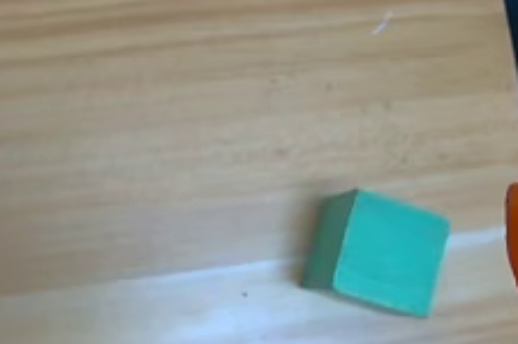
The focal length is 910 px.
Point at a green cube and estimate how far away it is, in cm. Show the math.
Location: (380, 248)
Edge pixels: (316, 235), (440, 267)
Size in the image = sqrt((440 - 316)^2 + (267 - 235)^2) = 128 px
Real size ≈ 5.0 cm
Distance = focal length * real size / size in the image = 910 * 5.0 / 128 = 35.5 cm
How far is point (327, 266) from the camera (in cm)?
35.2
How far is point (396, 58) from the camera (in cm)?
39.9
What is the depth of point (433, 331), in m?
0.387
